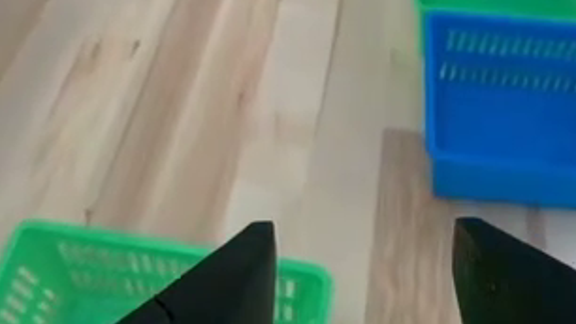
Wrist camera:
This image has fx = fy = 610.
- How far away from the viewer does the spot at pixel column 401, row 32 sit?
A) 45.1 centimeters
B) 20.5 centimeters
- A) 45.1 centimeters
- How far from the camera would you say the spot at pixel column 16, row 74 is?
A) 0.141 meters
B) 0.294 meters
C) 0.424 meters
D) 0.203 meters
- C) 0.424 meters
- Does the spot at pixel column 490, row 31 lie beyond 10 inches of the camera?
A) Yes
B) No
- A) Yes
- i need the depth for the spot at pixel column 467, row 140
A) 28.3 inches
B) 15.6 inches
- B) 15.6 inches
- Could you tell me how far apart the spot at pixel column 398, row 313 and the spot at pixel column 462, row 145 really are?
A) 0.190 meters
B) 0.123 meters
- B) 0.123 meters
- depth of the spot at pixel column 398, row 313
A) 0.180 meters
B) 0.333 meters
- B) 0.333 meters
